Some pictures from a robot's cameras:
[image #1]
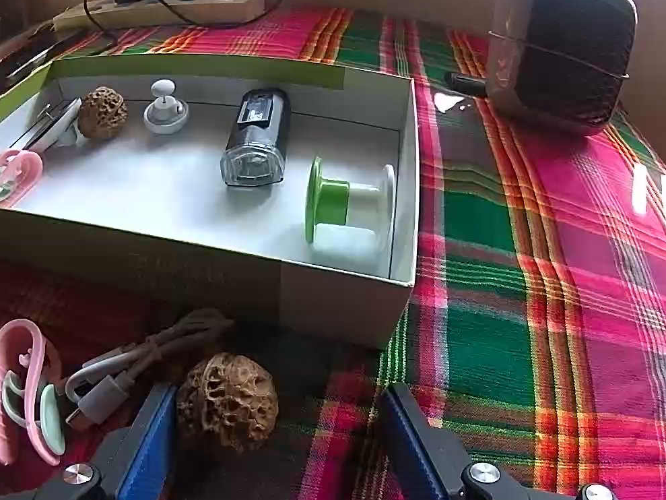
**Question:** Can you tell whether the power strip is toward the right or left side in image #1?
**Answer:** left

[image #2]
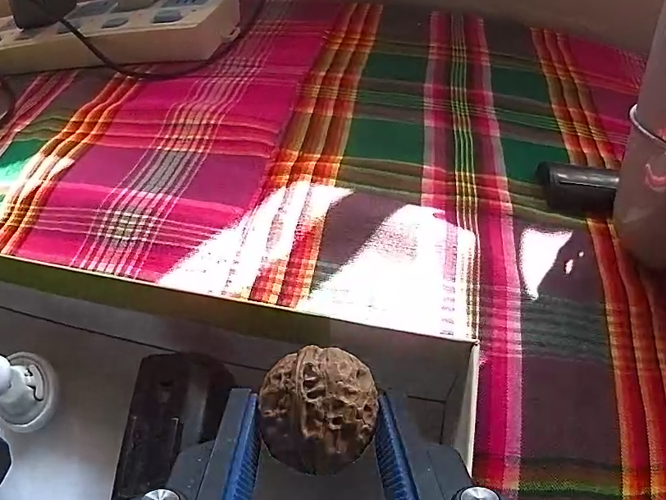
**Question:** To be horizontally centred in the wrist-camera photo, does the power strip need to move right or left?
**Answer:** right

